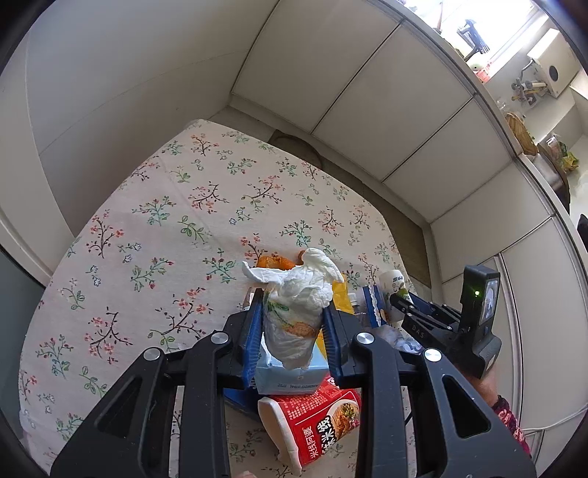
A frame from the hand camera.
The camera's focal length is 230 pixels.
**Question:** If you measured from the camera, how much farther would the surface at column 297, row 238 be than the surface at column 179, row 199?
**Answer:** Subtracting the depth of the surface at column 179, row 199 from that of the surface at column 297, row 238 gives 5.8 centimetres.

**Question:** What is the range offset of the surface at column 407, row 231 behind the surface at column 302, row 155?
**Answer:** The depth of the surface at column 407, row 231 minus the depth of the surface at column 302, row 155 comes out to 15.4 centimetres.

**Question:** depth of the surface at column 447, row 85
**Answer:** The surface at column 447, row 85 appears at a camera distance of 55.3 centimetres.

**Question:** distance camera the surface at column 226, row 309
**Answer:** In this image, the depth of the surface at column 226, row 309 is roughly 23.7 centimetres.

